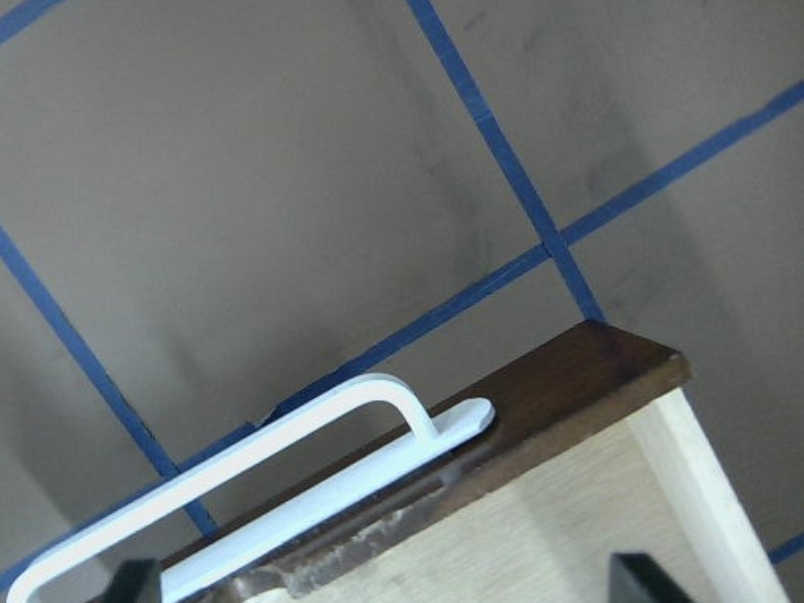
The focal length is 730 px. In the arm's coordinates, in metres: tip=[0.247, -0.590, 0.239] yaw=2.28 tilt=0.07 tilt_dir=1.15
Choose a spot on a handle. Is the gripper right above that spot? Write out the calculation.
Handle: at (467, 420)
Going straight down, the gripper lands at: (334, 340)
Gap right in the picture ≈ 0.039 m
Gap up in the picture ≈ 0.003 m
Picture right, in the arm's axes = (cos(yaw), sin(yaw)) = (cos(2.28), sin(2.28)) = (-0.651, 0.759)
Picture up, in the arm's axes = (-sin(yaw), cos(yaw)) = (-0.759, -0.651)
Move = gap right × picture right + gap up × picture up = 0.039 × (-0.651, 0.759) + 0.003 × (-0.759, -0.651) = (-0.028, 0.028) m
Goal = tip + move = (0.247, -0.590) + (-0.028, 0.028) = (0.219, -0.562) m
Length of the move = √((-0.028)² + 0.028²) = 0.040 m
Lined up (within 0.02 m)? 0.040 ≥ 0.02, so no
